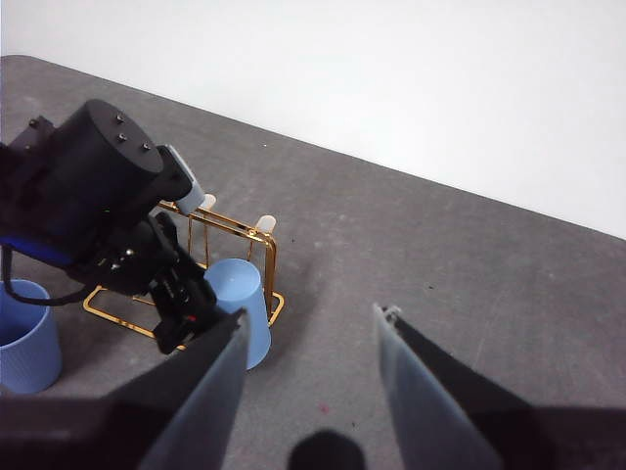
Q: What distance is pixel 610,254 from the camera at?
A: 31.3 in
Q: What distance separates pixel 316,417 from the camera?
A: 19.6 in
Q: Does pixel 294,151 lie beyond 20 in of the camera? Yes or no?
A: Yes
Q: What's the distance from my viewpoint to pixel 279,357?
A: 21.3 in
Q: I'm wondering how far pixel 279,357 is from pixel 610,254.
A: 25.0 in
